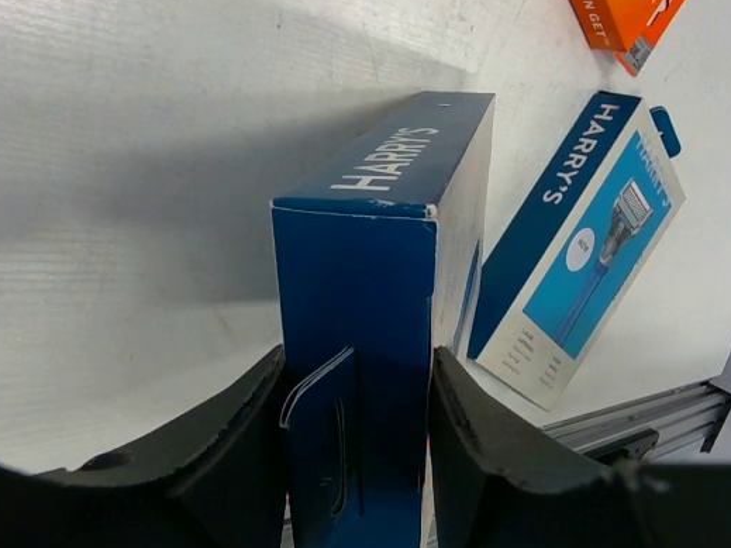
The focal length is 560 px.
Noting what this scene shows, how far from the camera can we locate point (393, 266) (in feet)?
0.362

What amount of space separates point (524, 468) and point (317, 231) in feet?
0.199

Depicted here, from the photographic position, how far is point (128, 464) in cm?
7.1

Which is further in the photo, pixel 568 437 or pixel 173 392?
pixel 568 437

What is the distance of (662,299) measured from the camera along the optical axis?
0.519m

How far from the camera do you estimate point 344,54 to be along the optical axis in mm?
243

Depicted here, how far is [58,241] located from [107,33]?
0.075 meters

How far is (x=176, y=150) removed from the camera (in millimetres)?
216

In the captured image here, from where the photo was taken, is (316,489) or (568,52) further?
(568,52)

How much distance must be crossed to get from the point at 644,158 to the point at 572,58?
0.262 feet

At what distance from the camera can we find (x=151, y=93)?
8.05 inches

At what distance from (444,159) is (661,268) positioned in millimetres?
436

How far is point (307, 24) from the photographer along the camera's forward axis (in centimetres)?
22.9

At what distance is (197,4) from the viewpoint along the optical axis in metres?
0.203

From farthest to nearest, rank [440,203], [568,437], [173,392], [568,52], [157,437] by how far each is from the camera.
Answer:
[568,437]
[568,52]
[173,392]
[440,203]
[157,437]

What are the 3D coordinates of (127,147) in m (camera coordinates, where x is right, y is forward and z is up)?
(-0.087, 0.206, 0.046)

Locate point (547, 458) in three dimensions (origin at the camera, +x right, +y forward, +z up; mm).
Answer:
(25, 73, -25)

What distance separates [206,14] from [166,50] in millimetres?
20

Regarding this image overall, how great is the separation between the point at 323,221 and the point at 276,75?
14.2 cm

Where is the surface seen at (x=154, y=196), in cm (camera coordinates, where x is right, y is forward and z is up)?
(-8.2, 21.7, 3.0)

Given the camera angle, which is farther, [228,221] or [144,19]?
[228,221]

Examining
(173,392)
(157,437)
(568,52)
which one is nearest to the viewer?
(157,437)

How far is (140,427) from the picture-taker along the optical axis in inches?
9.74
